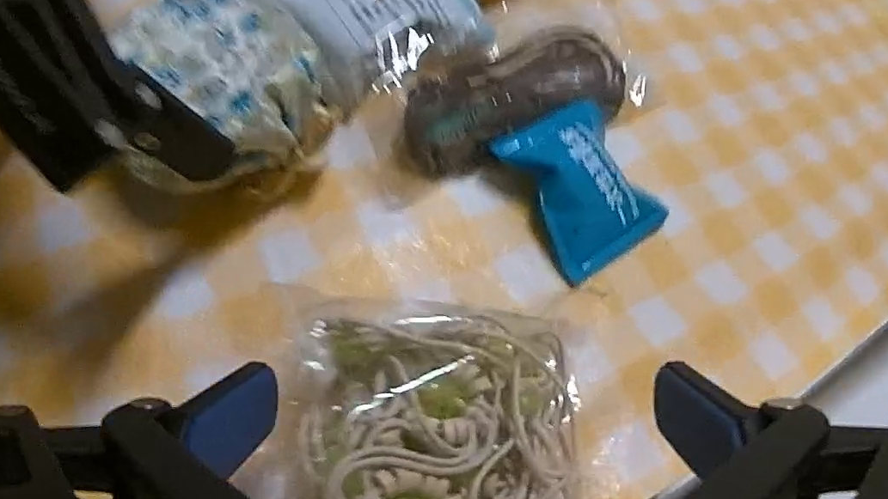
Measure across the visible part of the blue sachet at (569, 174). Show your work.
Physical span: about 6.6 cm
Edges: (535, 123), (622, 254)
Span in pixels = sqrt((622 - 535)^2 + (254 - 123)^2) = 157 px
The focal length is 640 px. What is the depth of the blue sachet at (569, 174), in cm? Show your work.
Depth = focal length * physical span / span in pixels = 640 * 6.6 / 157 = 26.9 cm
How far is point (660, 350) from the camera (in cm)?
23.7
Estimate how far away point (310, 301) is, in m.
0.22
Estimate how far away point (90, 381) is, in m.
0.19
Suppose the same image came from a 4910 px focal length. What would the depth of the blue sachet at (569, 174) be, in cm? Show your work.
Depth = focal length * physical span / span in pixels = 4910 * 6.6 / 157 = 206.4 cm
